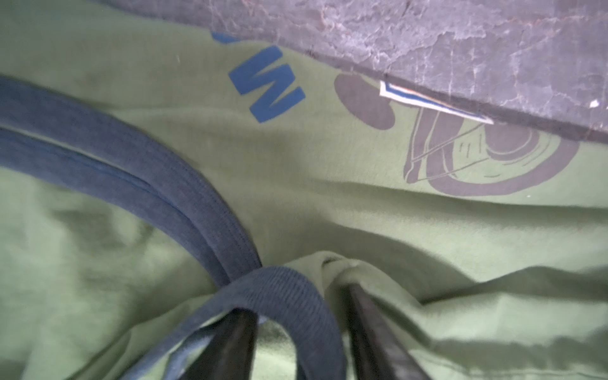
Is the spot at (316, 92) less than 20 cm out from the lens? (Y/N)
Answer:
Y
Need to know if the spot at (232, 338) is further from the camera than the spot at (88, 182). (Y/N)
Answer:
N
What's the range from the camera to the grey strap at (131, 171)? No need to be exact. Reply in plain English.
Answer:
About 10 cm.
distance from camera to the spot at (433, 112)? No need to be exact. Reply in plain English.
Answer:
The camera is 12 cm from the spot at (433, 112).
